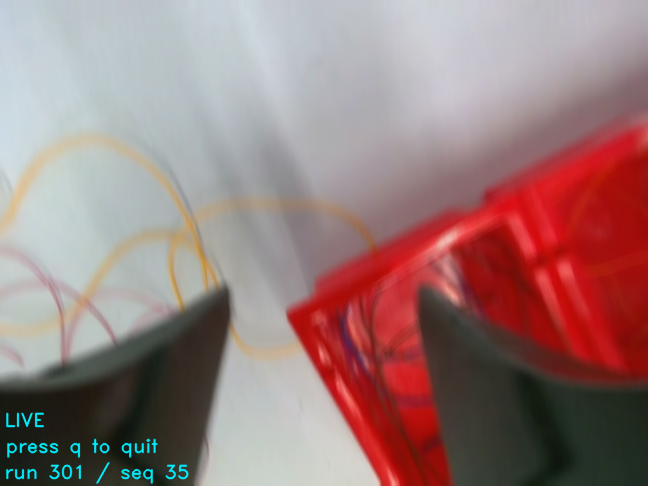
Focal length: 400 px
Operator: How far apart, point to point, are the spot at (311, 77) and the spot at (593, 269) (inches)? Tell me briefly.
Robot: Close to 8.8 in.
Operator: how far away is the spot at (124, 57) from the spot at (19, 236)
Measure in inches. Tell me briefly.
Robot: roughly 5.3 in
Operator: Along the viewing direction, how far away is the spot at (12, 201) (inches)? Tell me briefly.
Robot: About 9.9 in.
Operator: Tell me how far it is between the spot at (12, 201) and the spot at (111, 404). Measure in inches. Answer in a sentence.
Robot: They're about 9.8 in apart.
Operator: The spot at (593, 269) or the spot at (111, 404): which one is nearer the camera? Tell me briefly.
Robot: The spot at (111, 404), it seems.
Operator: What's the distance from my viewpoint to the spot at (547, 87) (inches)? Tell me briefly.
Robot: Looks like 9.7 in.
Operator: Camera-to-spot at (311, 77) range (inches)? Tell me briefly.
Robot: Around 9.6 in.
